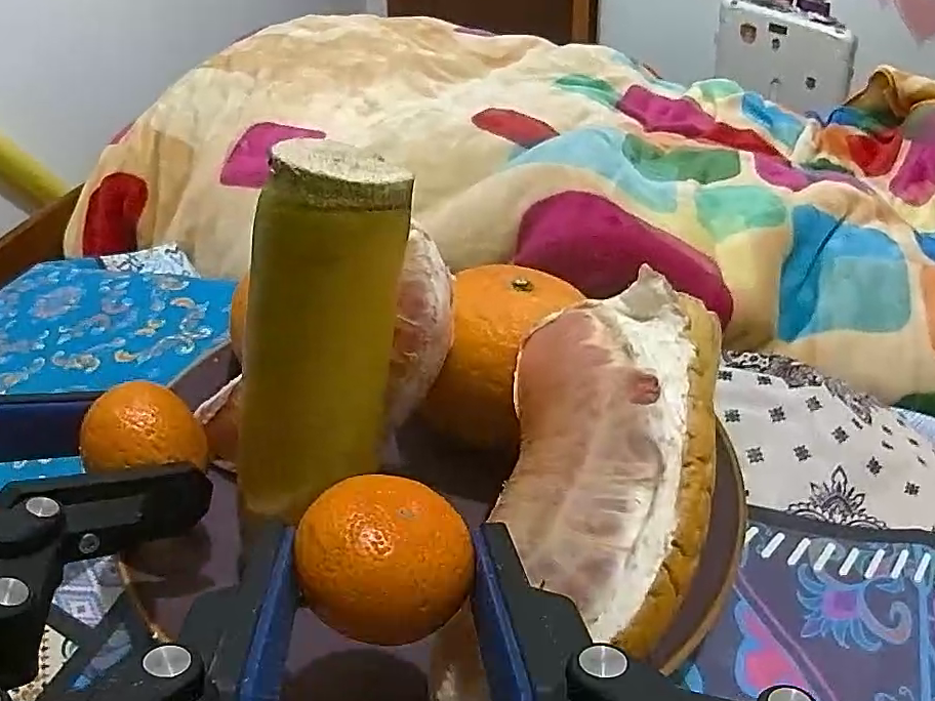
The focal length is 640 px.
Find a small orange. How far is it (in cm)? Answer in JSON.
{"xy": [381, 549], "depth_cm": 10.0}
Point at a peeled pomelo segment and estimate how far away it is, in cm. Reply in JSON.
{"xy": [592, 503], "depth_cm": 11.9}
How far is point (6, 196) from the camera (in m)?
1.197
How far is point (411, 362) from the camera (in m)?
0.168
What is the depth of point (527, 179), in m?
0.419
